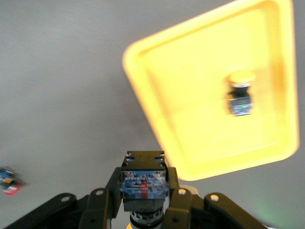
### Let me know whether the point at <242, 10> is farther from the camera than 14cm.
Yes.

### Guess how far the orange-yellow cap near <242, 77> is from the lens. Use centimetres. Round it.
About 31cm.

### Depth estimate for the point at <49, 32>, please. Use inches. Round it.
About 13in.

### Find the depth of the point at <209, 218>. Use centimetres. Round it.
About 10cm.

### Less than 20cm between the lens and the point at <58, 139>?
No.

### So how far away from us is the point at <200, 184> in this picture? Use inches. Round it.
About 19in.

